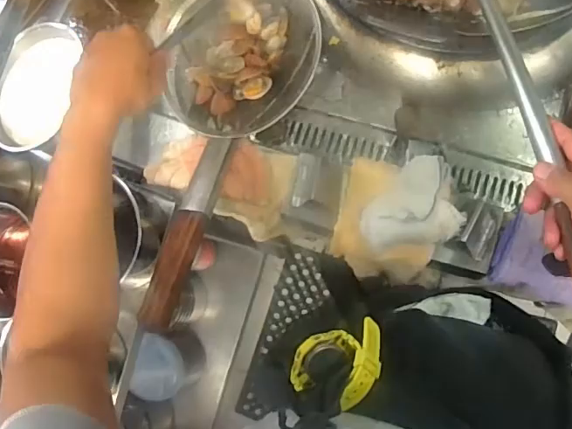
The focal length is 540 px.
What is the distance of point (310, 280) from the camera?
143.2 centimetres

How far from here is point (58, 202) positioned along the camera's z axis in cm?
39.9

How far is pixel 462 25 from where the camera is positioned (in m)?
0.531

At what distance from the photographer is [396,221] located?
0.552 m

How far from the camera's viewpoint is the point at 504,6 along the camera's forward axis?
510 mm

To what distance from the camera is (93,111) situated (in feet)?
1.354

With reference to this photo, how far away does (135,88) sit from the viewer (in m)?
0.438

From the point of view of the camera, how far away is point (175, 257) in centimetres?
55.4
